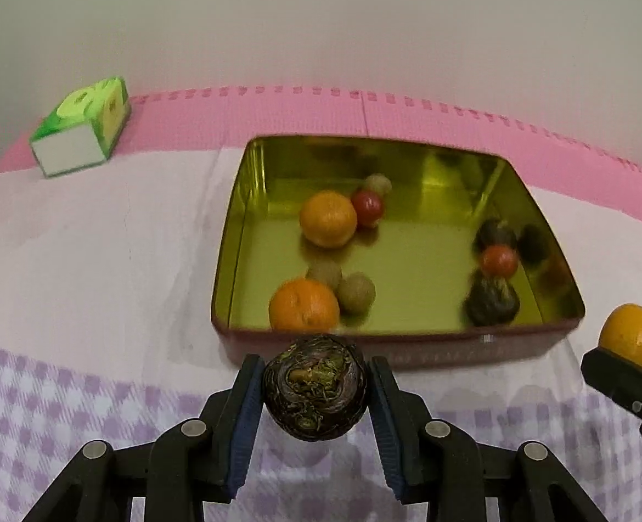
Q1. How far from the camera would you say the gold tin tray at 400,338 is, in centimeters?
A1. The depth is 16.2 centimeters.

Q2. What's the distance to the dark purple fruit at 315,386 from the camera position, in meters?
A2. Its depth is about 0.098 meters.

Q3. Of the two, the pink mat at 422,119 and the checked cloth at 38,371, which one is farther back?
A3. That would be the pink mat.

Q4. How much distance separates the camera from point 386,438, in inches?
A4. 3.2 inches.

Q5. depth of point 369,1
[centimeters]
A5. Roughly 32.9 centimeters.

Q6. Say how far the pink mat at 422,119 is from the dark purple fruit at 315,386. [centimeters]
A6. It comes to 39.4 centimeters.

